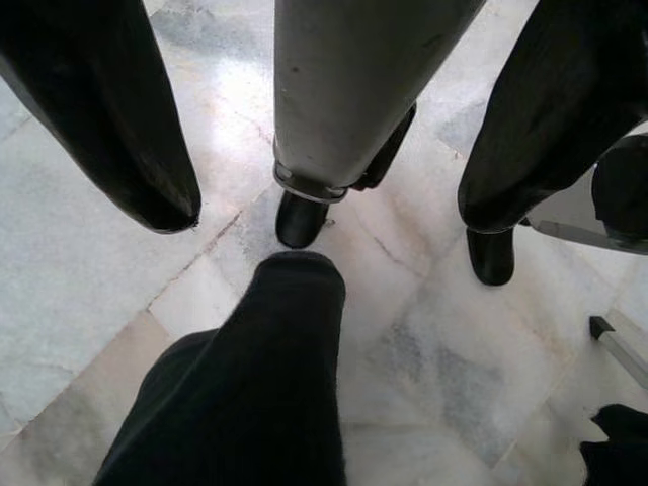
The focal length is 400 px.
Query: Find the distance between the marble floor at 92,304 and the camera.
(a) 90.5 cm (b) 146.7 cm (c) 55.8 cm (d) 237.8 cm
Result: (c)
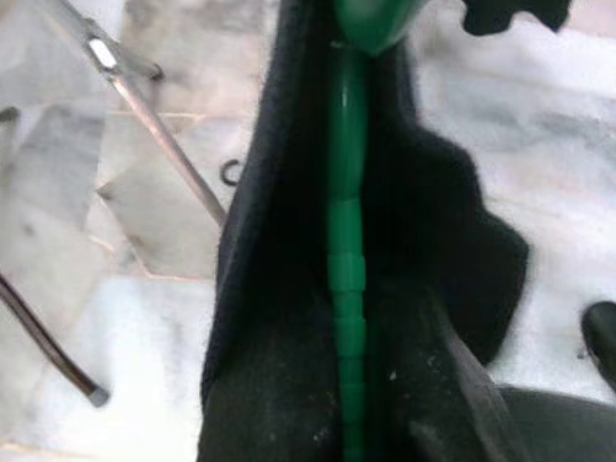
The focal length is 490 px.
Query: Find the distance between pixel 600,22 and the camera.
(a) 145.0 cm (b) 253.2 cm (c) 83.0 cm
Result: (c)
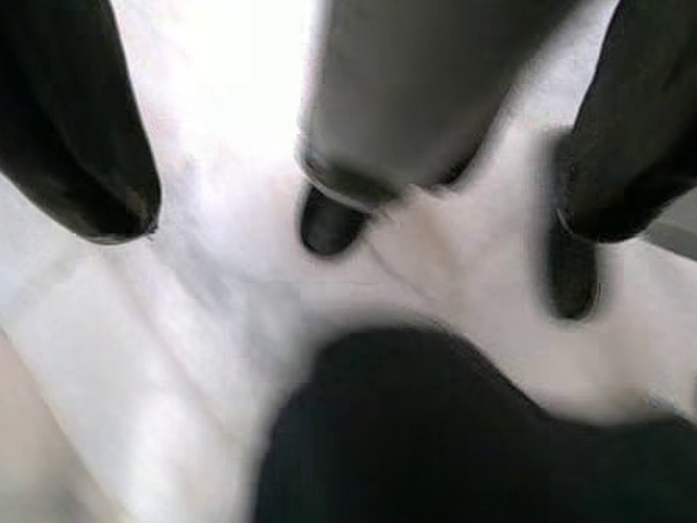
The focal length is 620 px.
Query: Find the distance between the pale marble floor at 38,399 and the camera.
(a) 99.3 cm (b) 57.1 cm (c) 172.7 cm
Result: (b)
